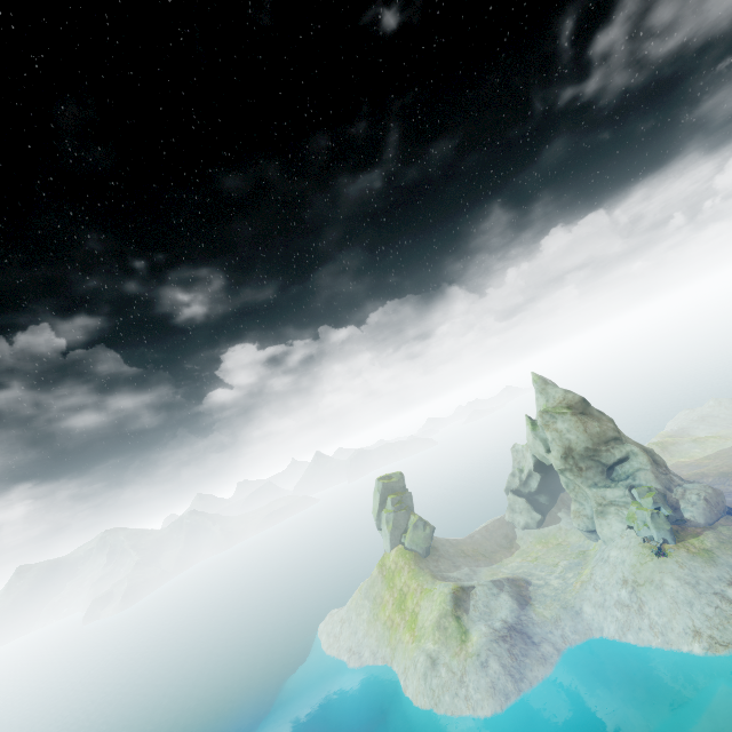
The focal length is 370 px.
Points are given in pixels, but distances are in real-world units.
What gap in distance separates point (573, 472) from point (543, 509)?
18.6 metres

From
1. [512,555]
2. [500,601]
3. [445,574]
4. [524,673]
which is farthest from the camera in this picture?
[512,555]

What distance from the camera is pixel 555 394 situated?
222 ft

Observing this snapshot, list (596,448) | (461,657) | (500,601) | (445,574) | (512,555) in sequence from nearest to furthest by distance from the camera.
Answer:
(461,657) < (500,601) < (596,448) < (445,574) < (512,555)

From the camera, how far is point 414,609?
208ft

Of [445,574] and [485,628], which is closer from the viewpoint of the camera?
[485,628]

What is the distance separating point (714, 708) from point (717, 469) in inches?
1890

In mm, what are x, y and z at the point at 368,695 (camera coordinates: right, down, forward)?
(465, 53643, 59500)

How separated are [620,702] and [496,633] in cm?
1427

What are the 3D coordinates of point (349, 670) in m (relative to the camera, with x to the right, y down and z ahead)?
(-2.93, 53.82, 64.62)

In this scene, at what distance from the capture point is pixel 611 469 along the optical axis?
6219 cm

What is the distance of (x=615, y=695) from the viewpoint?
41.7m

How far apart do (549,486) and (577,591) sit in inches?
1108

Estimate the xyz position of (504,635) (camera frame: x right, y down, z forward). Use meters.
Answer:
(19.13, 37.07, 50.38)

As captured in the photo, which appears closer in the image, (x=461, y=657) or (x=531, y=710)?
(x=531, y=710)

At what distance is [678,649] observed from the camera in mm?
41562

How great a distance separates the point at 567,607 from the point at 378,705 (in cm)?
3347

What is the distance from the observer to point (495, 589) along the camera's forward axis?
58250 mm

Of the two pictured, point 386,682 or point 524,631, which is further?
point 386,682

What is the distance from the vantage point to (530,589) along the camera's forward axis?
193 ft

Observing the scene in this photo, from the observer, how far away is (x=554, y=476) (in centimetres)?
7981

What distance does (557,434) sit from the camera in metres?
65.0

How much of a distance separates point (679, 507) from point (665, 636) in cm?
1847
